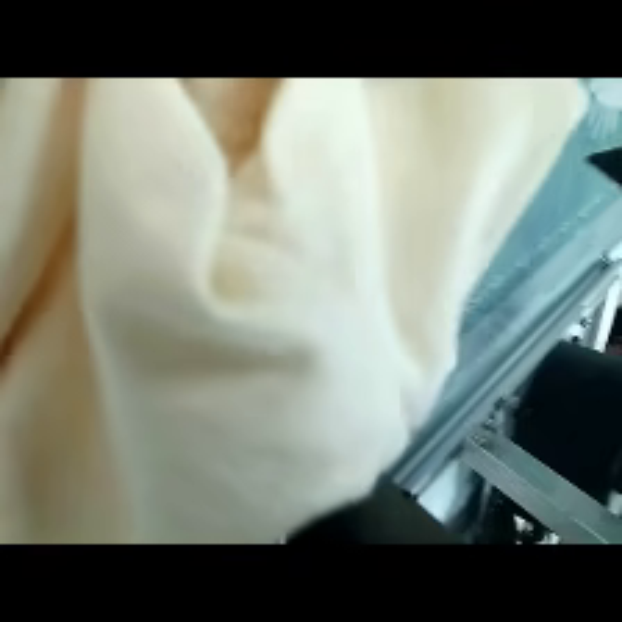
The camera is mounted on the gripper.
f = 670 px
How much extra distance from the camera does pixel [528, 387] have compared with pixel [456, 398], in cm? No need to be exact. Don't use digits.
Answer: nine centimetres
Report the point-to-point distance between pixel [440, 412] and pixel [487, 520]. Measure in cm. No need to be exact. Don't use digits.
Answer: seventeen centimetres
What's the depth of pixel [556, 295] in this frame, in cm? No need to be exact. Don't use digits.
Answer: forty-eight centimetres
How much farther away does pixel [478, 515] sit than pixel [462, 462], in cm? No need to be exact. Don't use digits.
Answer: seven centimetres
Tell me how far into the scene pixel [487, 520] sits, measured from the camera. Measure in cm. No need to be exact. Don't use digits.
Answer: fifty-one centimetres
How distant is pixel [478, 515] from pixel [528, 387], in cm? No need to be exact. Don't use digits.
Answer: ten centimetres
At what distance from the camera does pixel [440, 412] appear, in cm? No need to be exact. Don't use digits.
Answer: thirty-eight centimetres
